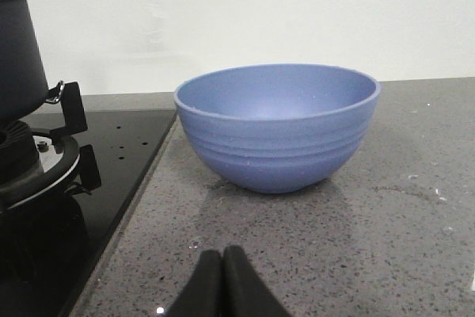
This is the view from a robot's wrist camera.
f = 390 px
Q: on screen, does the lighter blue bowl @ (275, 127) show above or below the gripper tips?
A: above
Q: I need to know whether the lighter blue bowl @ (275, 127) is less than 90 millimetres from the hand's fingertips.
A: no
